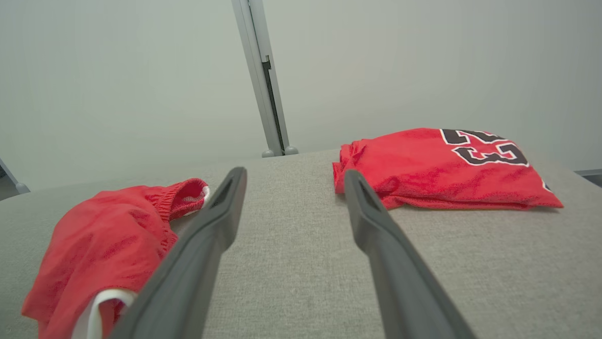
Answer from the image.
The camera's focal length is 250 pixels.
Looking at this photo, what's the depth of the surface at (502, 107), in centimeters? 62.7 cm.
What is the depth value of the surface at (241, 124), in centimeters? 69.1 cm.
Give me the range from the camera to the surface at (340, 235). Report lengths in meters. 0.246 m.
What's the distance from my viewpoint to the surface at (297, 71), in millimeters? 615 mm.
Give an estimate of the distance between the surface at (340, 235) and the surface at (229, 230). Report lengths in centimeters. 17.9 cm.
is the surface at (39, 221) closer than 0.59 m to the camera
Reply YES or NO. YES.
